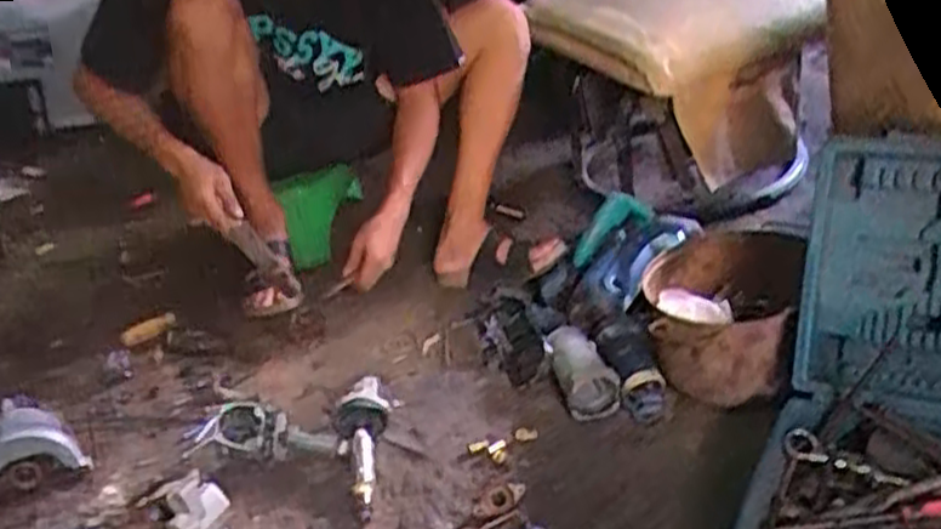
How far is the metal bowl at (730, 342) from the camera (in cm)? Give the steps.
Edges: (722, 231), (724, 408)
Actual size ≈ 21.3 cm
Size in pixels = √((724 - 722)² + (408 - 231)²) = 177 px
Focal length ≈ 930 px
Distance = focal length · actual size / size in pixels = 930 · 21.3 / 177 = 111.9 cm
